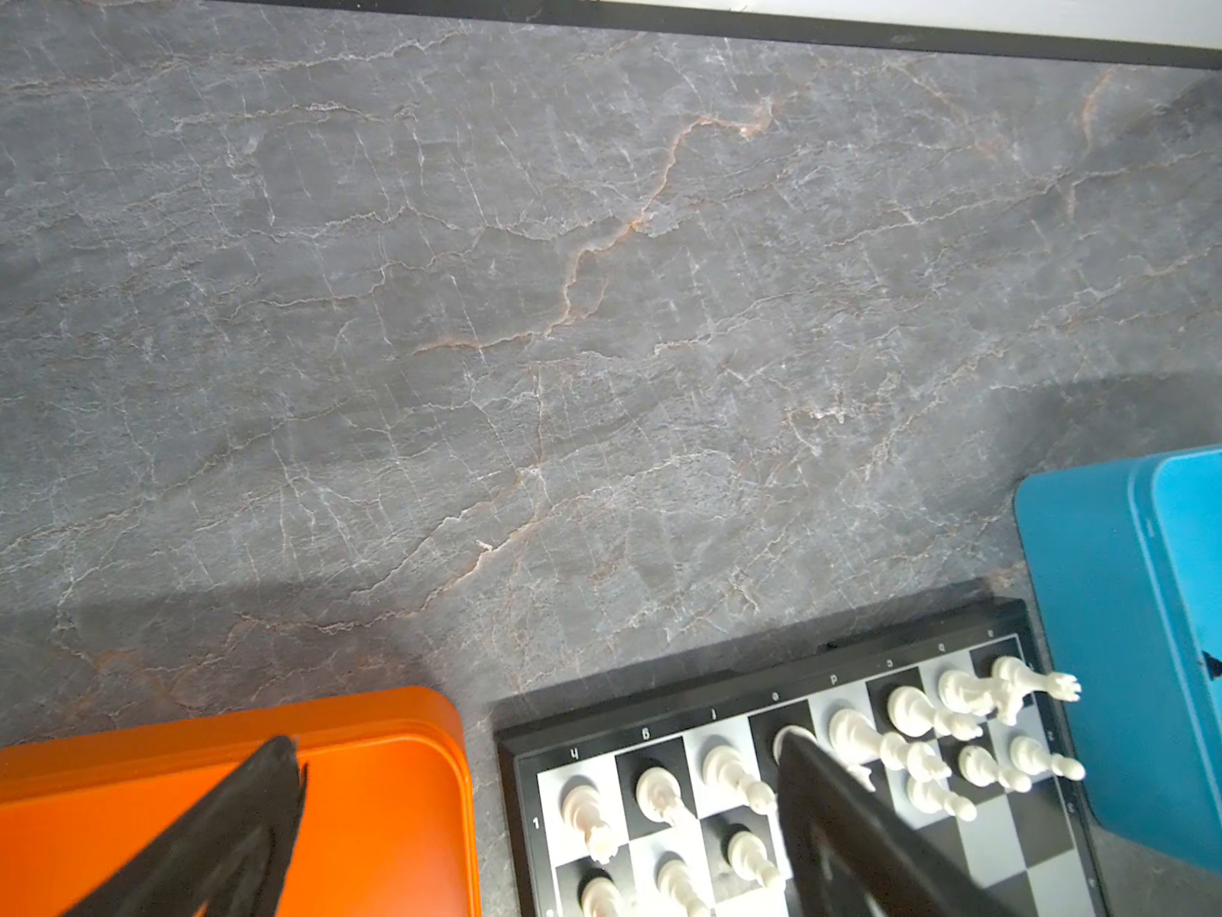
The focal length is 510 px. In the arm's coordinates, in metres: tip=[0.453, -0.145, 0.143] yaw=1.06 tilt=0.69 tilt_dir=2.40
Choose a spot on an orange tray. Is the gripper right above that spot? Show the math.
Orange tray: at (8, 835)
Spot straight below the gripper: (478, 658)
Offset right in the picture ≈ -0.165 m
Offset up in the picture ≈ -0.050 m
Picture right, in the arm's axes = (cos(yaw), sin(yaw)) = (cos(1.06), sin(1.06)) = (0.489, 0.872)
Picture up, in the arm's axes = (-sin(yaw), cos(yaw)) = (-0.872, 0.489)
Move = offset right · picture right + offset up · picture up = -0.165 · (0.489, 0.872) + (-0.050) · (-0.872, 0.489) = (-0.037, -0.168) m
Target = tip + move = (0.453, -0.145) + (-0.037, -0.168) = (0.416, -0.313) m
Length of the move = √((-0.037)² + (-0.168)²) = 0.172 m
Lined up (within 0.02 m)? 0.172 ≥ 0.02, so no
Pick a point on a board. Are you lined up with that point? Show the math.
Board: at (1022, 848)
Spot straight below the gripper: (478, 658)
Offset right in the picture ≈ 0.256 m
Offset up in the picture ≈ -0.086 m
Picture right, in the arm's axes = (cos(yaw), sin(yaw)) = (cos(1.06), sin(1.06)) = (0.489, 0.872)
Picture up, in the arm's axes = (-sin(yaw), cos(yaw)) = (-0.872, 0.489)
Move = offset right · picture right + offset up · picture up = 0.256 · (0.489, 0.872) + (-0.086) · (-0.872, 0.489) = (0.200, 0.181) m
Target = tip + move = (0.453, -0.145) + (0.200, 0.181) = (0.653, 0.036) m
Length of the move = √(0.200² + 0.181²) = 0.270 m
Lined up (within 0.02 m)? 0.270 ≥ 0.02, so no
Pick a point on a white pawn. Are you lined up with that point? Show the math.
White pawn: at (1032, 759)
Spot straight below the gripper: (478, 658)
Offset right in the picture ≈ 0.258 m
Offset up in the picture ≈ -0.047 m
Picture right, in the arm's axes = (cos(yaw), sin(yaw)) = (cos(1.06), sin(1.06)) = (0.489, 0.872)
Picture up, in the arm's axes = (-sin(yaw), cos(yaw)) = (-0.872, 0.489)
Move = offset right · picture right + offset up · picture up = 0.258 · (0.489, 0.872) + (-0.047) · (-0.872, 0.489) = (0.167, 0.202) m
Target = tip + move = (0.453, -0.145) + (0.167, 0.202) = (0.620, 0.057) m
Length of the move = √(0.167² + 0.202²) = 0.262 m
Lined up (within 0.02 m)? 0.262 ≥ 0.02, so no
